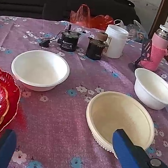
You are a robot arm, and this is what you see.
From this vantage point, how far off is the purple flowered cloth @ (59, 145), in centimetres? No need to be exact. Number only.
26

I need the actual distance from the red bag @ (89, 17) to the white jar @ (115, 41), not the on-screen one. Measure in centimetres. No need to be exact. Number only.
76

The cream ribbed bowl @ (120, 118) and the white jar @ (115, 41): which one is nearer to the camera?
cream ribbed bowl

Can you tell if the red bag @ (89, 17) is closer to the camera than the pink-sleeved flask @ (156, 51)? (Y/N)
N

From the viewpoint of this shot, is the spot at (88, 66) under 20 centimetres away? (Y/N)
N

